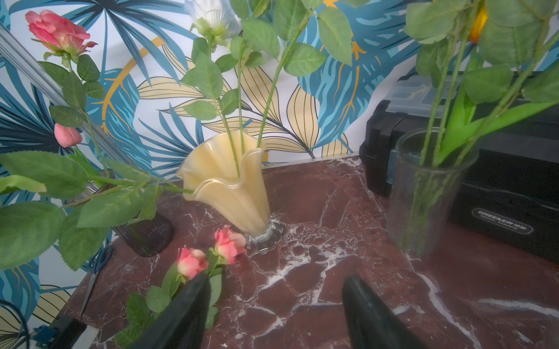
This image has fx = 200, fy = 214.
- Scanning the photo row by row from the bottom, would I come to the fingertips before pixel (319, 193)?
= yes
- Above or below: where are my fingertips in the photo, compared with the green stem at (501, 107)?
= below
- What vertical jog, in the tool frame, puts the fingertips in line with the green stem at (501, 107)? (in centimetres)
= up by 5.4
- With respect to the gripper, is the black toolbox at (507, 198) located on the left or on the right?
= right
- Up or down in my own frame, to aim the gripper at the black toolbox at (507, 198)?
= down
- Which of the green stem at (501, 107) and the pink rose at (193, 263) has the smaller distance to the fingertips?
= green stem
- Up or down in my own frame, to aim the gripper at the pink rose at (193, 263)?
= down
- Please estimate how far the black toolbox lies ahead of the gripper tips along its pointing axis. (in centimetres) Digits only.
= 15.8
